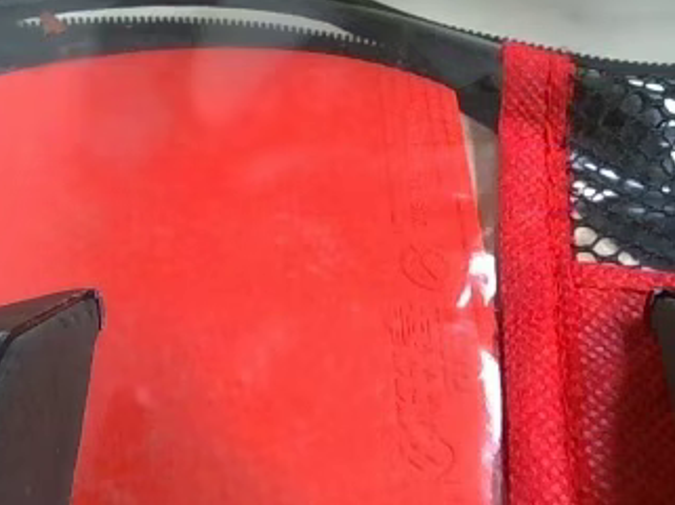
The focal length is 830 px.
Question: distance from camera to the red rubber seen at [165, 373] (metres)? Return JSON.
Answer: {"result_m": 0.111}

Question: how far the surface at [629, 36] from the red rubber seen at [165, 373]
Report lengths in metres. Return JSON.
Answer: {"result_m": 0.113}

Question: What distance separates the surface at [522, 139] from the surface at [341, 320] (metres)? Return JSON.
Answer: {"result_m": 0.037}

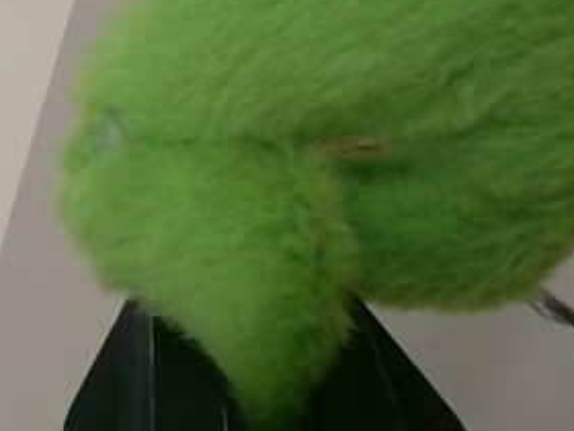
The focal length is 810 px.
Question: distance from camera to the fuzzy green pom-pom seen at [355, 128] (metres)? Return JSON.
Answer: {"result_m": 0.071}

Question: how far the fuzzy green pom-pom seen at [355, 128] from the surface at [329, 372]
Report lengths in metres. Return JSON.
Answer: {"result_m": 0.021}

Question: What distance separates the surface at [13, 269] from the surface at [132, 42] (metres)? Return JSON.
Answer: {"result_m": 0.304}

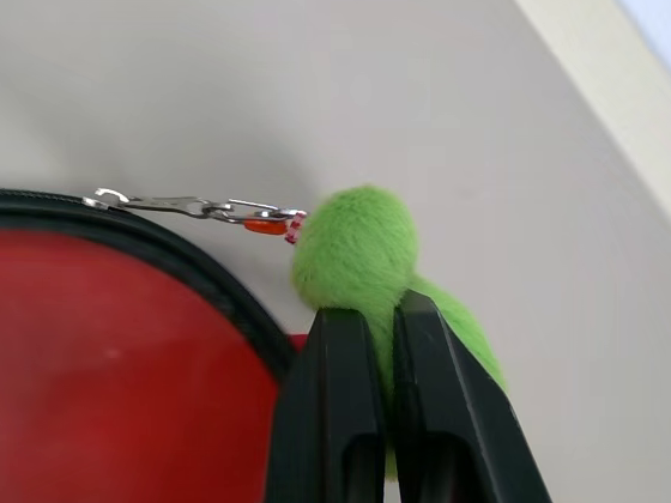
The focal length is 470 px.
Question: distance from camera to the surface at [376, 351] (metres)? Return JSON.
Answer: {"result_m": 0.080}

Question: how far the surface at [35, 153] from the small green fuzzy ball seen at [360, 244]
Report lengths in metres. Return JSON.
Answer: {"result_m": 0.107}

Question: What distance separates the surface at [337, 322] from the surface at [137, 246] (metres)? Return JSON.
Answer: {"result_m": 0.083}

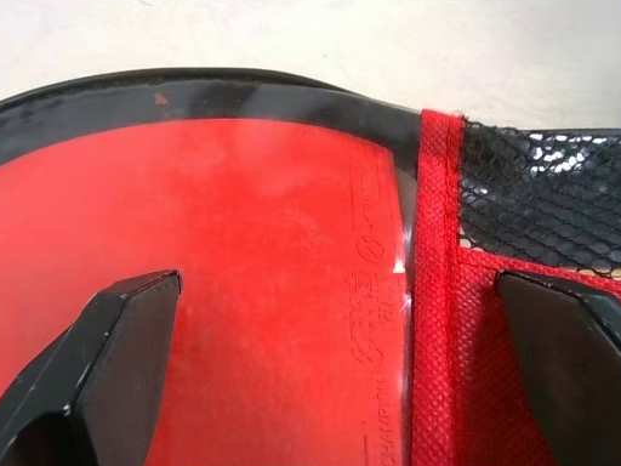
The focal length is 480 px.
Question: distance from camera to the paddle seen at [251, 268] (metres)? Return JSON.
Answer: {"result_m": 0.113}

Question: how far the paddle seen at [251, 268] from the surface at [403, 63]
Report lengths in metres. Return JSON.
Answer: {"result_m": 0.127}

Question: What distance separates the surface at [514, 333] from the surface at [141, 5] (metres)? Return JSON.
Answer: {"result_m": 0.223}

